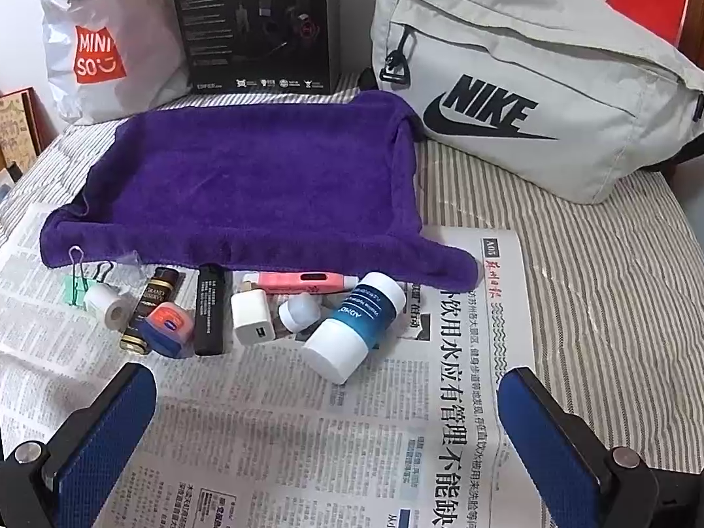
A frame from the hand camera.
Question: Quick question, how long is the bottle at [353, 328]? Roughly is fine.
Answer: Approximately 8 cm

